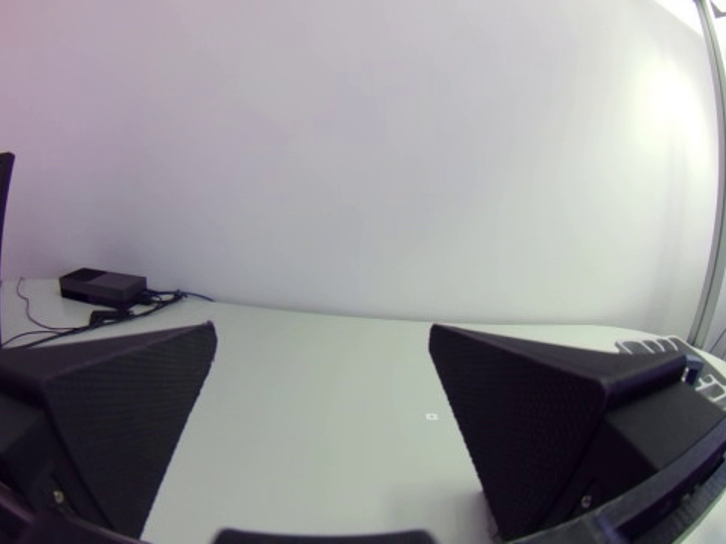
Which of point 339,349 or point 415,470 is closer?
point 415,470

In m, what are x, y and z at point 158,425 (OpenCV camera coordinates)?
(-0.047, 0.038, 0.065)

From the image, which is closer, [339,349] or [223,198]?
[339,349]

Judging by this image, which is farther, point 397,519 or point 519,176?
point 519,176

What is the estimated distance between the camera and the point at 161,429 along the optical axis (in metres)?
0.066

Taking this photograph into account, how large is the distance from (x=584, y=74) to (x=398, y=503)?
1062mm

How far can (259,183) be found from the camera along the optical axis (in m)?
0.763

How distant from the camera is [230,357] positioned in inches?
23.26

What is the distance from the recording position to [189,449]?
35.2cm

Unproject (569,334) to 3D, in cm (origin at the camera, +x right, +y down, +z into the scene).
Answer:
(57.0, 17.9, 81.1)

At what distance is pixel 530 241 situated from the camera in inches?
32.52

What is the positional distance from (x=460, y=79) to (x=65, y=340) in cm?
105.6

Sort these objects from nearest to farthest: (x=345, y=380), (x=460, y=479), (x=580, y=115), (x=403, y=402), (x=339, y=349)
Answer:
(x=460, y=479), (x=403, y=402), (x=345, y=380), (x=339, y=349), (x=580, y=115)

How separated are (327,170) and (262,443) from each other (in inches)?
23.27

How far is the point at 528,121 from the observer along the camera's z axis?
73.9 centimetres

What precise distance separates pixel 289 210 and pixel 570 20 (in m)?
0.984

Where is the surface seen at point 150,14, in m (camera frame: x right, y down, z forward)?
(-0.563, -0.704, 0.601)

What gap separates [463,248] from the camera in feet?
2.706

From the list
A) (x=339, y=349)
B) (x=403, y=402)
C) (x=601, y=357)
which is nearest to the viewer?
(x=601, y=357)

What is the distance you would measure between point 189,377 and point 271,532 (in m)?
0.302

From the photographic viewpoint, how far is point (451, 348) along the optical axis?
9.7 cm

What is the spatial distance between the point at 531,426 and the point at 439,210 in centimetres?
77.1

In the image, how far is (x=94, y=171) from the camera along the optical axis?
0.723 metres
